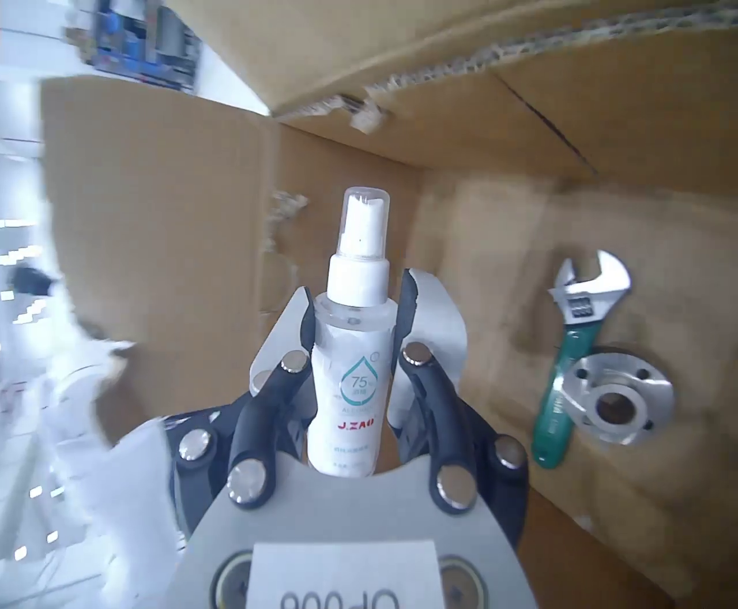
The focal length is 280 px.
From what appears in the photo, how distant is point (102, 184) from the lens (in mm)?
158

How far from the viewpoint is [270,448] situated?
0.208 ft

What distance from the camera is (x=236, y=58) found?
0.414ft

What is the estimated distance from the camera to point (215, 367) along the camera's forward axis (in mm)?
215

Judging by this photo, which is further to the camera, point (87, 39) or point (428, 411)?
point (87, 39)

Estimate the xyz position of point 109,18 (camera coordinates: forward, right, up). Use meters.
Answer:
(3.270, -3.429, 3.735)

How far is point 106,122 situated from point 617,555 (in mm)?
417

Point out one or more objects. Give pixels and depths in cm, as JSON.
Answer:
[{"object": "round metal flange", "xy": [616, 403], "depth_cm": 15.2}, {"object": "green-handled adjustable wrench", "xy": [563, 376], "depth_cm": 16.9}, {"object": "white spray bottle", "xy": [347, 369], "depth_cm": 11.6}]

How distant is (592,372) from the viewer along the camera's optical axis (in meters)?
0.16

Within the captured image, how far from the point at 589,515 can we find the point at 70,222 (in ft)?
1.26

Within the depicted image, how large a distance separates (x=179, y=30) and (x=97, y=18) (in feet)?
3.97

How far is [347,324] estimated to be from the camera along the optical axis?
0.368 ft

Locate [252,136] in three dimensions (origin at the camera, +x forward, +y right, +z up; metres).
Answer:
(0.184, -0.073, 0.105)

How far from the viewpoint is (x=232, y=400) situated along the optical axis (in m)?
0.23

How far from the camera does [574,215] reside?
16.9 cm

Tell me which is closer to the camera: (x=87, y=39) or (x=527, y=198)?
(x=527, y=198)

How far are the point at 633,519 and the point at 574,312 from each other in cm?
13.5

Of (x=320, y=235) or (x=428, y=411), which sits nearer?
(x=428, y=411)
